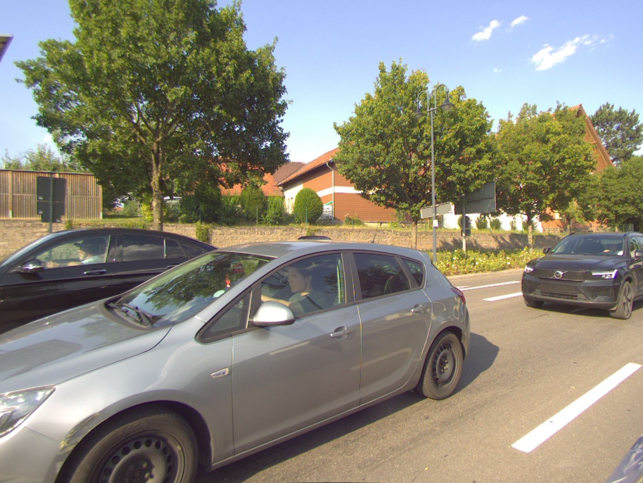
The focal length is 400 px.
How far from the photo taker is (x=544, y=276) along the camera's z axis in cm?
777

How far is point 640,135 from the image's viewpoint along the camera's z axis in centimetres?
4159

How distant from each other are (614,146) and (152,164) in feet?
162

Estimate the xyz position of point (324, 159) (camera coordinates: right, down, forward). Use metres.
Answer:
(0.28, -6.24, 31.47)

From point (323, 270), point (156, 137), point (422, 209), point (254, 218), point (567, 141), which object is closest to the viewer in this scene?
point (323, 270)

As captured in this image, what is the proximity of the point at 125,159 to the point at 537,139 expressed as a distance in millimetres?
19676

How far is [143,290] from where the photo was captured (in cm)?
349

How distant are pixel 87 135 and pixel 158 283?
375 inches

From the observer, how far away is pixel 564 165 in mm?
21496

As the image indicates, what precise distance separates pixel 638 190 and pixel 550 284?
25545 millimetres

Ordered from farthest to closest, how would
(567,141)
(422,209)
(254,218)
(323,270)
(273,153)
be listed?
(254,218) → (567,141) → (422,209) → (273,153) → (323,270)

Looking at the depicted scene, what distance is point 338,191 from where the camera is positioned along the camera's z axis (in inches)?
1201

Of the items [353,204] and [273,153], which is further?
[353,204]

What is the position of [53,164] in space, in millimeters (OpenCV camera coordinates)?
(-15517, -4296, 23598)

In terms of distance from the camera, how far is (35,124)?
1085 centimetres

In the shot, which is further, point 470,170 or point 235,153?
point 470,170

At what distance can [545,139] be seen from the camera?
70.4 ft

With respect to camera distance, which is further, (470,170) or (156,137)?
(470,170)

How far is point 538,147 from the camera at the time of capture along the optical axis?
20.2m

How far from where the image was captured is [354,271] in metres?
3.17

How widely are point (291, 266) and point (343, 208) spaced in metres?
27.9

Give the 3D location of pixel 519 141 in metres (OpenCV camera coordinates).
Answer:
(10.92, -5.34, 21.64)

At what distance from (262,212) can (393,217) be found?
11.4 metres
